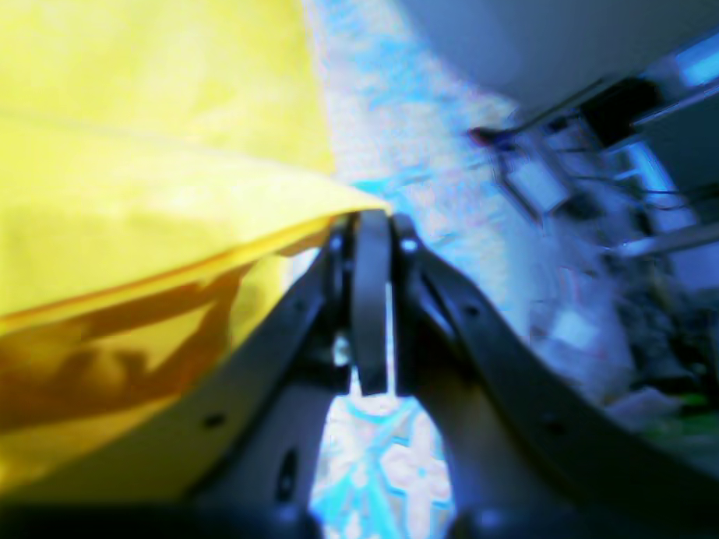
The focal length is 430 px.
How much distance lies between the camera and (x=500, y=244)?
22.22 inches

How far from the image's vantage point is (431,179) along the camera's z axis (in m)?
0.484

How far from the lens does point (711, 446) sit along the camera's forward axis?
632mm

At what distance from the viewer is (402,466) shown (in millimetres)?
298

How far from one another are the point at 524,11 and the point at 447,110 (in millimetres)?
162

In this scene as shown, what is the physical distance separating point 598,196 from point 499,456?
1.151 meters

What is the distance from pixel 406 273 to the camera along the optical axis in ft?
0.310

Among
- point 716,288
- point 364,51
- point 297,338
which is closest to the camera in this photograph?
point 297,338

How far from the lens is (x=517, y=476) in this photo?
56mm

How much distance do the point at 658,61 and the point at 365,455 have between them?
641 mm

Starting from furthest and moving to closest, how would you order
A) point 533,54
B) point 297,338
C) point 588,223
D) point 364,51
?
point 588,223 > point 533,54 > point 364,51 > point 297,338

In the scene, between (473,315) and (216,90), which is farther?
(216,90)

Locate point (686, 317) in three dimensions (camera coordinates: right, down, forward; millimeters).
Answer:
(1019, 149, 1270)

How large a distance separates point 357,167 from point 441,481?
0.269 meters

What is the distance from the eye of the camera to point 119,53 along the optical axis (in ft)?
0.809

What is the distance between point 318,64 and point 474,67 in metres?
0.333

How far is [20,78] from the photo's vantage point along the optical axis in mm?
206

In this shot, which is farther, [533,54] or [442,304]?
[533,54]

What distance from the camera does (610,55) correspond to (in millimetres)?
570

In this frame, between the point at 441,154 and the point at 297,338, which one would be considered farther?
the point at 441,154

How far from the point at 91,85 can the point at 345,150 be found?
200mm

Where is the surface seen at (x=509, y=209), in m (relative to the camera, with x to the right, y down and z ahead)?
(0.229, -0.092, 0.639)

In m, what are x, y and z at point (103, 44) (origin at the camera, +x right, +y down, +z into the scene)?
(-0.140, -0.124, 0.241)
